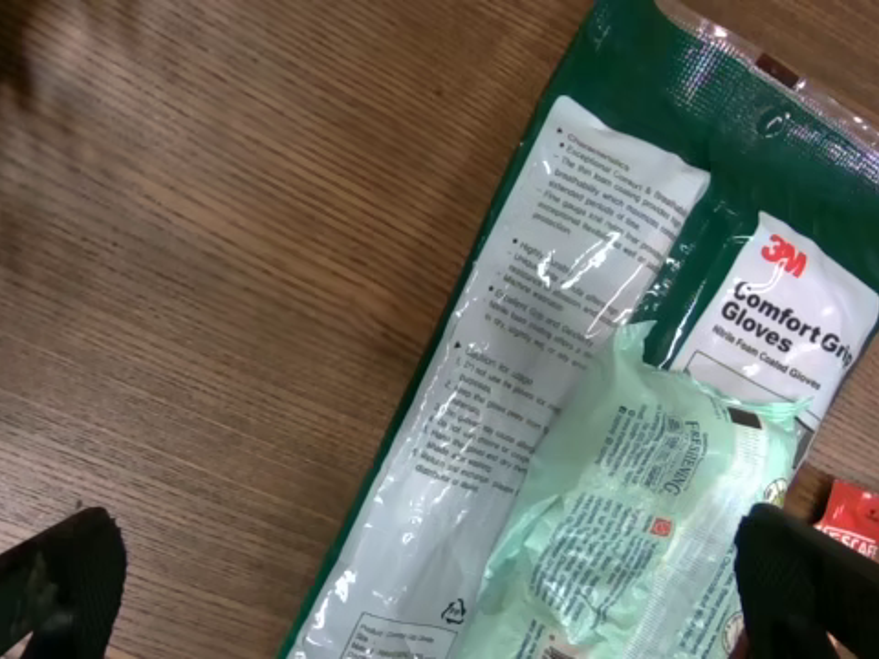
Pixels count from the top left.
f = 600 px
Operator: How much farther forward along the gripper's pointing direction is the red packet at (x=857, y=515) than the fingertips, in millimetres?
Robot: 82
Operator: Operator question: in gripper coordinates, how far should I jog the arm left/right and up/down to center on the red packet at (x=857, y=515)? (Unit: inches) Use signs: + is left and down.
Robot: [-5.7, 2.9]
